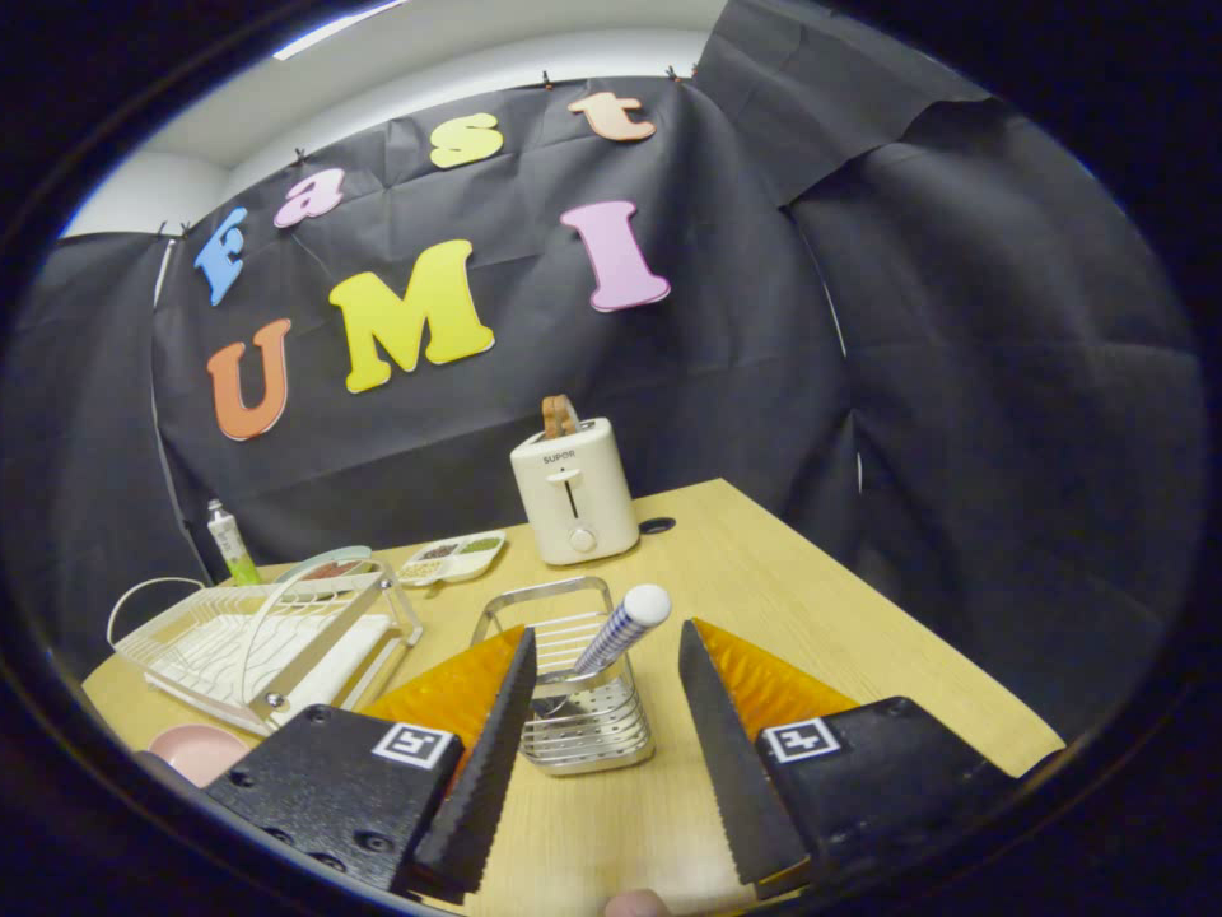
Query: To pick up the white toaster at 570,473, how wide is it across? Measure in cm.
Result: 11.6
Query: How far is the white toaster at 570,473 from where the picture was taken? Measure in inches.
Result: 16.9
